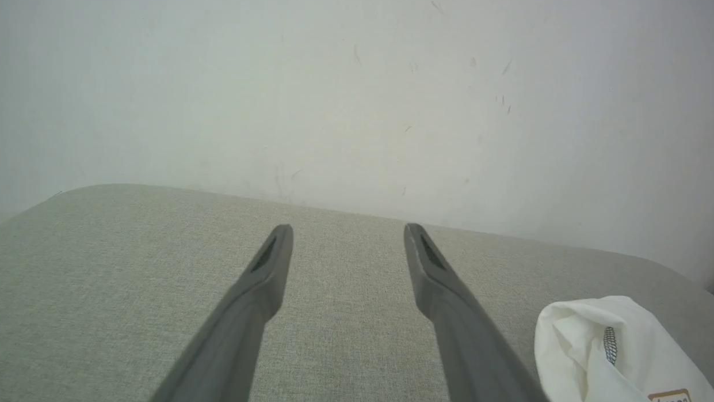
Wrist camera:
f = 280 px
The photo places the spot at pixel [447, 84] at a depth of 50.0 centimetres.
The distance from the camera to the spot at pixel [591, 268] is 41.5 centimetres.
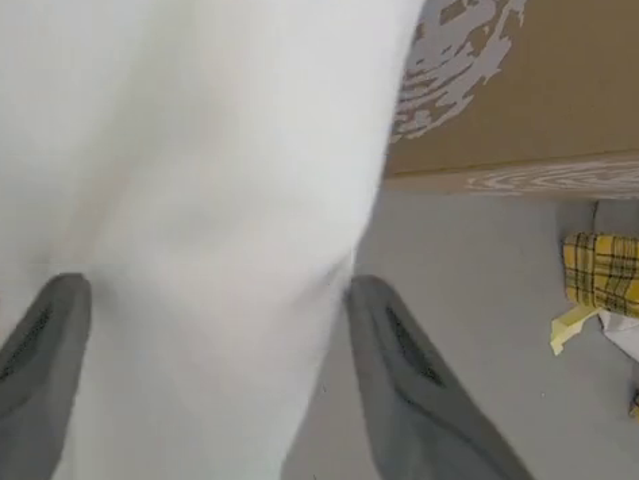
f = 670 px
The photo places the spot at pixel [453, 206] at a depth of 89.4 centimetres.
The distance from the camera to the spot at pixel [520, 410] is 99.7 centimetres.
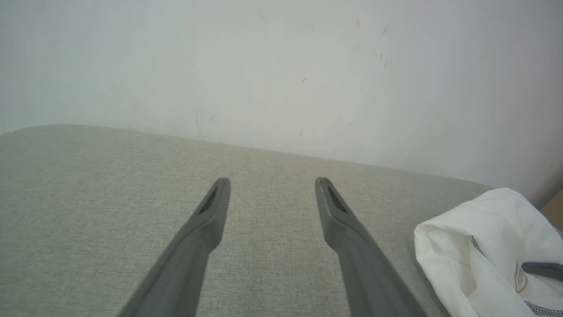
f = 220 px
The photo places the spot at pixel [107, 271] at a depth of 16.8 centimetres.
The distance from the camera to the spot at pixel [360, 33] is 46.3 centimetres.
